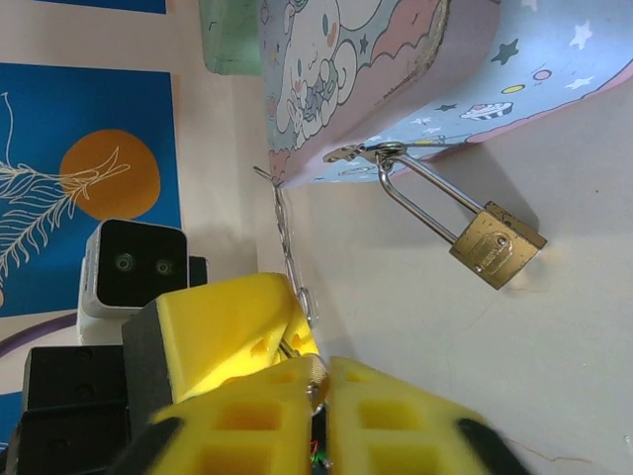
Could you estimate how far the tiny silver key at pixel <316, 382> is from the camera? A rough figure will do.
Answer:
0.08 meters.
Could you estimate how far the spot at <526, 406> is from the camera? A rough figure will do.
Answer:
0.16 meters.
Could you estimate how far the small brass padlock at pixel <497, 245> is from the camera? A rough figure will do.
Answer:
0.15 meters.
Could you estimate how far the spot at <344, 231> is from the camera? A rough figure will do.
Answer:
0.33 meters.
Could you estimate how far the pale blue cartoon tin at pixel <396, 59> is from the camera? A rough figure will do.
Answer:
0.10 meters.
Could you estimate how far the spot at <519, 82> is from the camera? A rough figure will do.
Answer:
0.11 meters.
